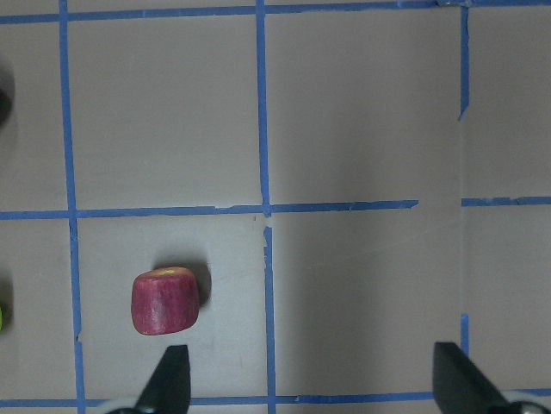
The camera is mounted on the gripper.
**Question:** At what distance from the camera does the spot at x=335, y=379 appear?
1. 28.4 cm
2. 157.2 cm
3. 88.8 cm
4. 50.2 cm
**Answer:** 4.

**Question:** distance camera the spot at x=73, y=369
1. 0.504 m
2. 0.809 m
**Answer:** 1.

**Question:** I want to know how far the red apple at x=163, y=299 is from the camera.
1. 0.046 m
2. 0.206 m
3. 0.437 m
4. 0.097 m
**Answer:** 3.

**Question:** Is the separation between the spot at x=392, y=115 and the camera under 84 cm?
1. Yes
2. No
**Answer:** 1.

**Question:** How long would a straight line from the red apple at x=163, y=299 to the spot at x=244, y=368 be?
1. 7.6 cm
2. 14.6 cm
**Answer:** 2.

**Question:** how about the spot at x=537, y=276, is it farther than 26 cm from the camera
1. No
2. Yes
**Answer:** 2.

